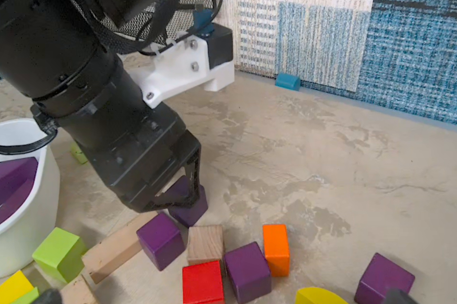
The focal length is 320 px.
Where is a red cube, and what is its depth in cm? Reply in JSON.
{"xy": [202, 278], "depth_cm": 25.1}
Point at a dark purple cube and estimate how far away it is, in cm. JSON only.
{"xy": [384, 276], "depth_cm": 23.8}
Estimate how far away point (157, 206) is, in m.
0.27
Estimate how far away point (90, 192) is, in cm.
37.0
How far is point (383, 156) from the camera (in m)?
0.37
